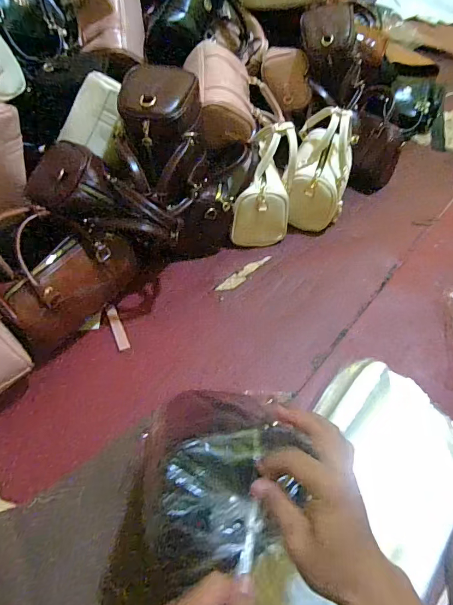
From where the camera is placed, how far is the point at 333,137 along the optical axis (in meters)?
0.750

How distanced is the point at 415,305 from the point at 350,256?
0.560ft

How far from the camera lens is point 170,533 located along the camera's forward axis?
1.147 ft

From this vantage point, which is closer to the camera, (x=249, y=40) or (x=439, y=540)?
(x=439, y=540)

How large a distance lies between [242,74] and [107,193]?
1.444 ft

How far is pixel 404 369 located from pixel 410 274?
0.739 feet

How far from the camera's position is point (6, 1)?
32.08 inches

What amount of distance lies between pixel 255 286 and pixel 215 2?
0.769 metres

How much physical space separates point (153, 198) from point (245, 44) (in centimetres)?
67.0

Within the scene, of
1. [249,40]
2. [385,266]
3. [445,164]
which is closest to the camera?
[385,266]

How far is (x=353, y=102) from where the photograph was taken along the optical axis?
0.909 m

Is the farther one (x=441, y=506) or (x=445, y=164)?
(x=445, y=164)

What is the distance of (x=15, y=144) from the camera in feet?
2.228

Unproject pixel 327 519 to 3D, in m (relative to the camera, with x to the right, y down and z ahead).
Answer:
(0.081, 0.162, 0.319)

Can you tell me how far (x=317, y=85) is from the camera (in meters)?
0.825

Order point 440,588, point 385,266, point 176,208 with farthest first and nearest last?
point 385,266 > point 176,208 > point 440,588

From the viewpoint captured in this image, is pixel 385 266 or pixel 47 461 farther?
pixel 385 266

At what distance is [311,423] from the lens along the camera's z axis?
37.3 cm

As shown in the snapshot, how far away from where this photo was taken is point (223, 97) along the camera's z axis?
71.5cm

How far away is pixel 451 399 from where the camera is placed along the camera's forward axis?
63.2cm

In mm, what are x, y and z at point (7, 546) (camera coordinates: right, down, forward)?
(-243, 269, 521)

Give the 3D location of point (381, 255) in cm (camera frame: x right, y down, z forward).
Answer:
(34.9, -10.9, 81.7)

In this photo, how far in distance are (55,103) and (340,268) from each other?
29.42 inches
